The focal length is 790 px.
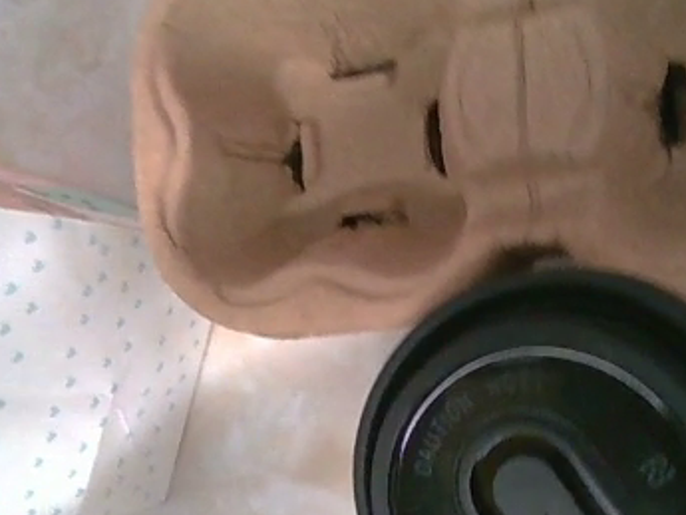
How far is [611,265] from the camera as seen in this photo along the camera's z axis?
167 mm

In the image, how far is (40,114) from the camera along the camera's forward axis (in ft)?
1.157

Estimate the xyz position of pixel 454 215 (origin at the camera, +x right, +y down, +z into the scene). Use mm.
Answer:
(31, -11, 218)

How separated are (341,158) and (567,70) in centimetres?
8.3

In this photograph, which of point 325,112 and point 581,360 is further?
point 325,112

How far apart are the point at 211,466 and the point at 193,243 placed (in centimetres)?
12.8

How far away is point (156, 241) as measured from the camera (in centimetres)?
21.6

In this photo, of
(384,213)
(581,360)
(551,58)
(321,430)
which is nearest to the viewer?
(581,360)

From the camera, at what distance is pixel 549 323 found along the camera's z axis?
144 millimetres

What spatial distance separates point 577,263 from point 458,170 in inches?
1.52

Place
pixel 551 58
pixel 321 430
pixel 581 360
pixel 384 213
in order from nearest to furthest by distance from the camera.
pixel 581 360 < pixel 551 58 < pixel 384 213 < pixel 321 430

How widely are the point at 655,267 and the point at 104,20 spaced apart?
26.2 centimetres

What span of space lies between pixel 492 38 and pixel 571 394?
85 mm

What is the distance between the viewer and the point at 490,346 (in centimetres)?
14.7

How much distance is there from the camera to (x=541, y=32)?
17.7cm

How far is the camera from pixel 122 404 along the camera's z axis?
0.271 metres

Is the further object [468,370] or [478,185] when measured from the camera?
[478,185]

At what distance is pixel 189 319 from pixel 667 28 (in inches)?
7.36

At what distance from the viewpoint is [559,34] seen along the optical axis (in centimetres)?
17.5

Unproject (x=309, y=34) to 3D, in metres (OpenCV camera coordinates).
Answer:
(-0.009, -0.062, 0.228)

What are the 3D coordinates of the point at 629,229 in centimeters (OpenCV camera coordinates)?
(6.6, -0.6, 17.7)

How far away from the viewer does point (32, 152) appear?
35.3cm

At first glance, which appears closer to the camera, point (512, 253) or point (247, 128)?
point (512, 253)
